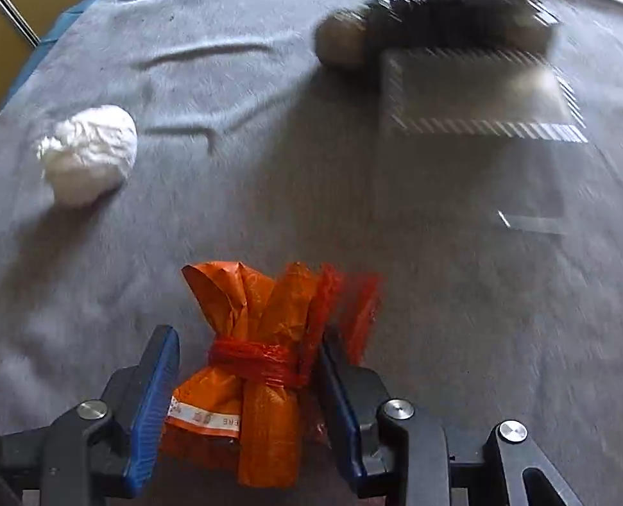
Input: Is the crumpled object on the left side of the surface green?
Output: No, it is white.
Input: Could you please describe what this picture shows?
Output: A two-fingered gripper is positioned around a crumpled orange package with a red band on a grey cloth, with a crumpled white object and a transparent item with striped edges further away.
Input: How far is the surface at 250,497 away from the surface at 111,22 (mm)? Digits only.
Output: 374
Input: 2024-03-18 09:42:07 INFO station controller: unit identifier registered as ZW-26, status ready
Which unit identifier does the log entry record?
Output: ZW-26
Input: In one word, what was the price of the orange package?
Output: Unknown
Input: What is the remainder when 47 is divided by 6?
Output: The remainder is 5.
